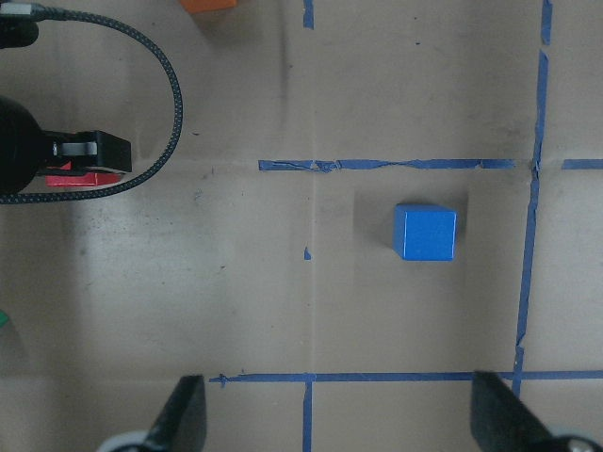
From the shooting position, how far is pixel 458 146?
17.87 inches

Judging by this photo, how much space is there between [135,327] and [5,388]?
0.566 ft

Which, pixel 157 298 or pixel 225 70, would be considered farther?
pixel 157 298

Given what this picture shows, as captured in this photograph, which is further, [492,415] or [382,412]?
[382,412]

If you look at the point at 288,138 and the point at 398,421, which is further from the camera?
the point at 398,421

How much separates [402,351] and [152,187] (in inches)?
12.87

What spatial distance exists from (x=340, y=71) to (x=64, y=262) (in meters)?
0.36

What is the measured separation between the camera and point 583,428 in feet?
1.67

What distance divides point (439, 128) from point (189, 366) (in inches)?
14.78

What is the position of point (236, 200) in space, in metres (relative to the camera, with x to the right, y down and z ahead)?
(-0.071, -0.027, 0.463)

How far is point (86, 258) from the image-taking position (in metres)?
0.47

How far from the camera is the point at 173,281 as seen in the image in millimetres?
478

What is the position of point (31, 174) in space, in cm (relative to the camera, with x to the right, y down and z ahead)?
(-19.0, -3.6, 30.6)

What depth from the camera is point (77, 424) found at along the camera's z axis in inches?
19.94

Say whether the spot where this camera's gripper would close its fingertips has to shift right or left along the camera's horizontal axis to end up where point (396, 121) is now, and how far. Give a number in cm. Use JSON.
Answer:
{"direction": "right", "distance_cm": 8.3}

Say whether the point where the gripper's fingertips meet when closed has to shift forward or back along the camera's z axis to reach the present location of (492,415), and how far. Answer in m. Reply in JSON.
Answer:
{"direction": "back", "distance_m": 0.032}

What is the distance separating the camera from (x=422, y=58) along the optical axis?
0.44 metres

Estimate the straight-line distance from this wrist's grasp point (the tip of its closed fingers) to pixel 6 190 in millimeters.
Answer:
262

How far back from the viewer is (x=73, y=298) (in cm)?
48.1

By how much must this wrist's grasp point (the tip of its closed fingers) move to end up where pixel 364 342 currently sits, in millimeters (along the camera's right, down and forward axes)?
(56, 72, 329)

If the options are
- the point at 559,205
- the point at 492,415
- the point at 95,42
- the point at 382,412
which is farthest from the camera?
the point at 382,412

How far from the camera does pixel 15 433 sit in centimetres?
50.9

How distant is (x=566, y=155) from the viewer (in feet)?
1.50

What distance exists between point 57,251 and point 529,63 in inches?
20.87

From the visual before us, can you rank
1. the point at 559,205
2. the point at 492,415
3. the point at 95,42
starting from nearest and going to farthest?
the point at 492,415
the point at 95,42
the point at 559,205

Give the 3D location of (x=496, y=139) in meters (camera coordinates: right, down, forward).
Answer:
(0.199, -0.089, 0.453)

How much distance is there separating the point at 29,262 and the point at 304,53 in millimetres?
368
